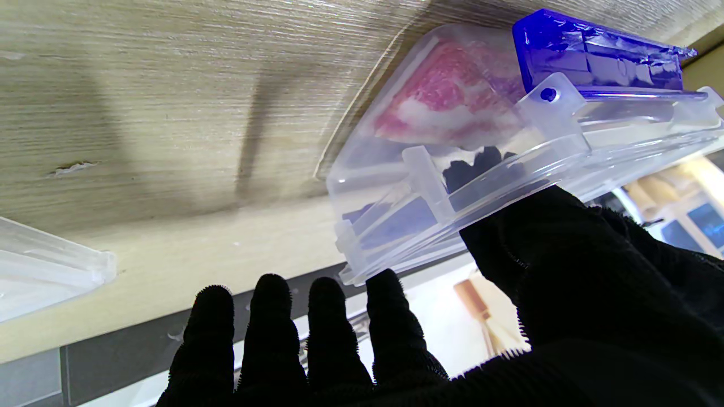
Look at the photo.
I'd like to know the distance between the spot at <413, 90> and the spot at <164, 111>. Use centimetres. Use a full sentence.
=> The spot at <413, 90> and the spot at <164, 111> sit about 9.0 centimetres from each other.
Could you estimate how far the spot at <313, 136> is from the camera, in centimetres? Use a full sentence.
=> From the lens, the spot at <313, 136> is about 14.9 centimetres away.
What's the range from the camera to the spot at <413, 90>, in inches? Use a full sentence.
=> The distance from the camera to the spot at <413, 90> is 4.8 inches.
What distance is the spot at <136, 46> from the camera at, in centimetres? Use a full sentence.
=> The spot at <136, 46> appears at a camera distance of 8.0 centimetres.
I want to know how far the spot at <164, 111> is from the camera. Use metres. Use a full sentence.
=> The spot at <164, 111> lies at roughly 0.102 metres from the camera.
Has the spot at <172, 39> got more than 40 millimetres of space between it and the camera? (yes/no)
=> Yes
